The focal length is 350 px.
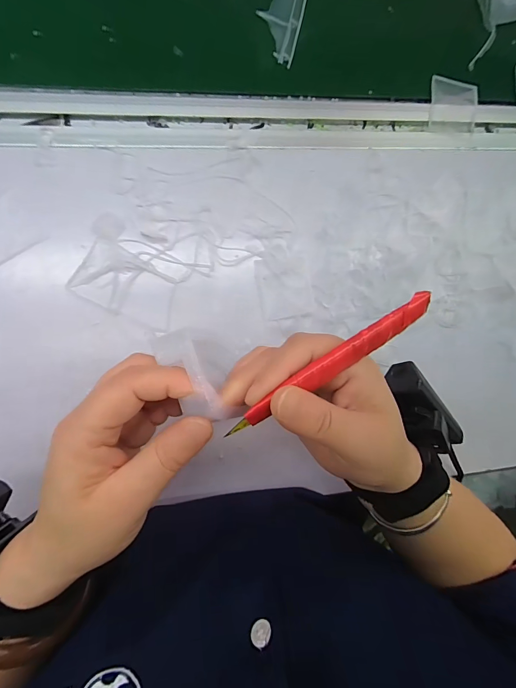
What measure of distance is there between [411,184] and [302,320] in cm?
15.5

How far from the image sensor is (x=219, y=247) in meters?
0.281

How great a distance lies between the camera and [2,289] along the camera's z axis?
25.9cm

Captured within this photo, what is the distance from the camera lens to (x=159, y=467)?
160 mm

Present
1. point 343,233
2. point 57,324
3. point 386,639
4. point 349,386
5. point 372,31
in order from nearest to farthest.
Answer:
point 349,386
point 386,639
point 57,324
point 343,233
point 372,31

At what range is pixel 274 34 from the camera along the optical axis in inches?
11.38

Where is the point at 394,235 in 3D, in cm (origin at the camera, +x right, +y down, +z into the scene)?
(11.9, -9.5, 30.0)

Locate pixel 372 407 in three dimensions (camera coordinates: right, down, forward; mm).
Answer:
(58, 32, 175)

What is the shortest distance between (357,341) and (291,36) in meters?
0.288

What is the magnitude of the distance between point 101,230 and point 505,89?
39.4 centimetres

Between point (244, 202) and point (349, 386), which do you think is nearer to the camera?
point (349, 386)

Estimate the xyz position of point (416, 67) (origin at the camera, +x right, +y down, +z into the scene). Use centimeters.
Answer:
(15.9, -27.6, 34.5)

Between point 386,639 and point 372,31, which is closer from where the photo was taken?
point 386,639

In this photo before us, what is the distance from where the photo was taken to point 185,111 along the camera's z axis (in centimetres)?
28.5

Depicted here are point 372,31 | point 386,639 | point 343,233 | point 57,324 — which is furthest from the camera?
point 372,31

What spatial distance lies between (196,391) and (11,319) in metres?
0.191

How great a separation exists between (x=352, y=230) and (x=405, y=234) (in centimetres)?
4.9

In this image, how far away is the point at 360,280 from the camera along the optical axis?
297 mm

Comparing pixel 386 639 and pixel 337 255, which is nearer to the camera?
pixel 386 639

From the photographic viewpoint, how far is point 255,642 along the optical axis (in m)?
0.168

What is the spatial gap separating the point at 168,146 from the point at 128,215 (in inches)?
2.54

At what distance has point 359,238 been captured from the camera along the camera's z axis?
296 mm

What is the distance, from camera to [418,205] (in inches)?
11.97
